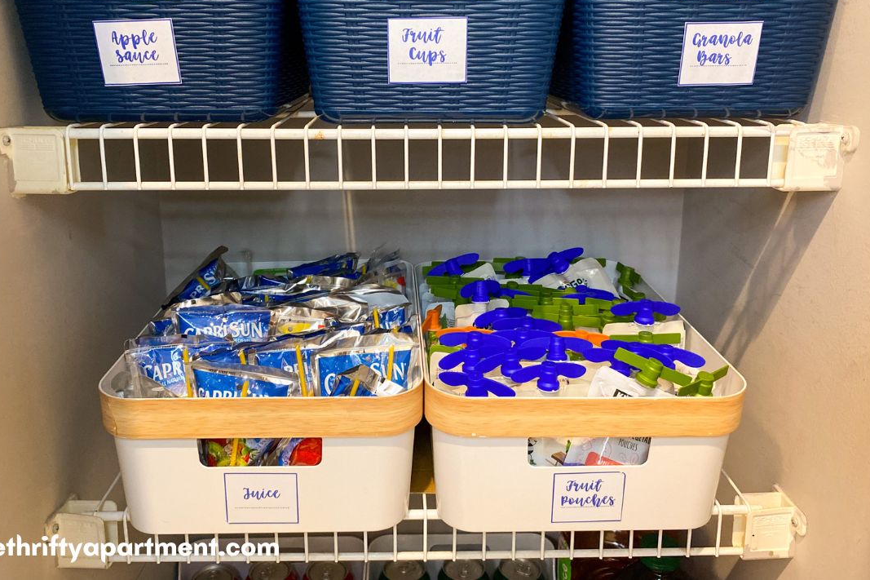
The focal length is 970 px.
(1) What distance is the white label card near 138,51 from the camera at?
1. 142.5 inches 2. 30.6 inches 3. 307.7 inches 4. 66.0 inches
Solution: 2.
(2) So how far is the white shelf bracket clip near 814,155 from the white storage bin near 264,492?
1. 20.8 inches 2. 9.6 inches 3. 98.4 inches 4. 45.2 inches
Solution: 1.
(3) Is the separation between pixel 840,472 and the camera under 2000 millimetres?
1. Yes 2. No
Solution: 1.
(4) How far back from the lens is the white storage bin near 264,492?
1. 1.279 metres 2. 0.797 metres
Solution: 2.
